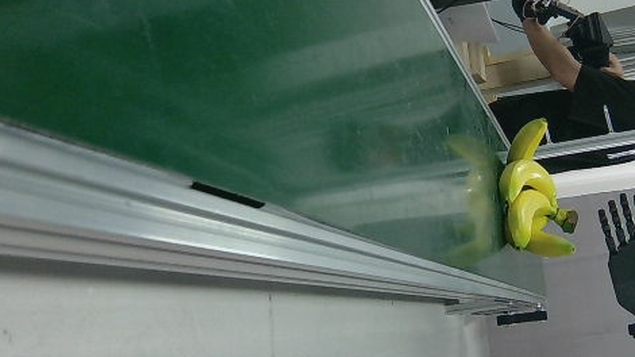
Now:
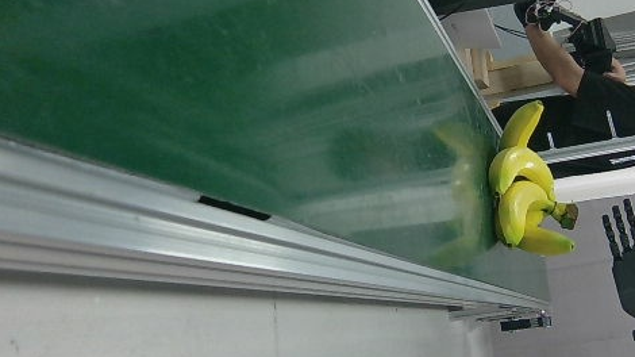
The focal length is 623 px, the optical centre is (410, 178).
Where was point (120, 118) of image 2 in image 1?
[111, 101]
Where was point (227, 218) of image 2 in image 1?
[220, 205]
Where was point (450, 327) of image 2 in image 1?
[446, 321]
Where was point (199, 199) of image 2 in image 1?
[191, 185]
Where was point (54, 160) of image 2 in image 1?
[43, 142]
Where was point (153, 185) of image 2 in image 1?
[144, 170]
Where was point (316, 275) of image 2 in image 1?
[311, 264]
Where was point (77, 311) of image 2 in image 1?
[71, 302]
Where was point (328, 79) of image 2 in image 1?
[324, 67]
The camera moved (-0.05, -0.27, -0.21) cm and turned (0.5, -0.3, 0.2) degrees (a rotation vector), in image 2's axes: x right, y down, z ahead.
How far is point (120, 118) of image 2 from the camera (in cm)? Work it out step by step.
In image 1: (111, 101)
Lens distortion: small
Without the rotation = (111, 101) rotated by (-0.5, 0.3, -0.2) degrees = (115, 108)
Parallax in y = 108 - 118 = -10 px
Pixels from centre = 108 - 178 = -70 px
Depth = (focal length · move down - pixels from centre · move ahead) / parallax = (623 · (-0.27) - (-70) · (-0.21)) / (-10) = (-168.21 - 14.7) / (-10) = -182.91 / (-10) = 18.3 cm
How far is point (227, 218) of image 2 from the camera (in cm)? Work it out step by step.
In image 1: (220, 205)
Lens distortion: small
Without the rotation = (220, 205) rotated by (-0.5, 0.3, -0.2) degrees = (224, 211)
Parallax in y = 211 - 218 = -7 px, too small to triangulate
Estimated depth ≈ 21.6 cm
